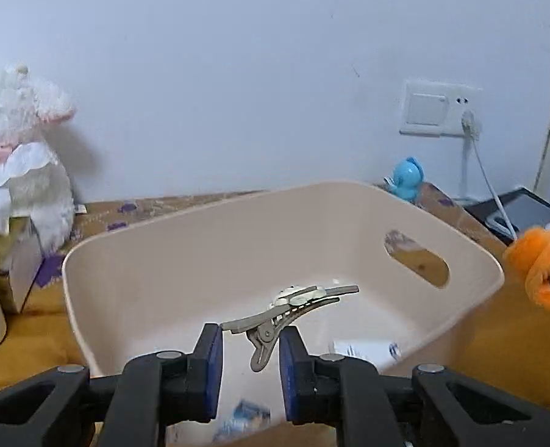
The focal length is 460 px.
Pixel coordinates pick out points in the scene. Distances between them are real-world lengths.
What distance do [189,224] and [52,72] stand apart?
330 millimetres

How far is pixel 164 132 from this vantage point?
608mm

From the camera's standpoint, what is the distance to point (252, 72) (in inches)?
23.77

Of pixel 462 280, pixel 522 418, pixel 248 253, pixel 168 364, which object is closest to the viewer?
pixel 522 418

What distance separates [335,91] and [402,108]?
0.126 m

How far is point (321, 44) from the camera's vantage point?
24.05 inches

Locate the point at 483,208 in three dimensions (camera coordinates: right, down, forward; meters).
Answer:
(0.384, -0.028, 0.778)

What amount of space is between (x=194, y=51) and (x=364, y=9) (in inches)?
10.03

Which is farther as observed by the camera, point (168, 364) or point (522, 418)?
point (168, 364)

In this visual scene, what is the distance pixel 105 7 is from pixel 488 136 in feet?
2.252

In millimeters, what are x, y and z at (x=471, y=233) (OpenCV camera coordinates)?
(288, 14, 622)

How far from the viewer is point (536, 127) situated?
81.0 cm

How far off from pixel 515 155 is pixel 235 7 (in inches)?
24.47

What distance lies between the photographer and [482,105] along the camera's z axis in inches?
29.28

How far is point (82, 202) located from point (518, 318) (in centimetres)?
59.5

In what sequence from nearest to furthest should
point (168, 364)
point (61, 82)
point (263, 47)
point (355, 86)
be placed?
point (168, 364) < point (61, 82) < point (263, 47) < point (355, 86)

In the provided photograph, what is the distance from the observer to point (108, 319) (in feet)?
1.154

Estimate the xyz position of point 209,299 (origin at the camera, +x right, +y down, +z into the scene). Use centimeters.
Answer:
(-6.0, 7.0, 41.3)

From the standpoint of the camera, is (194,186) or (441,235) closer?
(441,235)

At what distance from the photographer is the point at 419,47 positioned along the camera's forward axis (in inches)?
25.81

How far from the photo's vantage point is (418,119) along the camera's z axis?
2.349 feet

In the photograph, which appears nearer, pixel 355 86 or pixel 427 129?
pixel 355 86

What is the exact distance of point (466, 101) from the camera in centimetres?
72.5
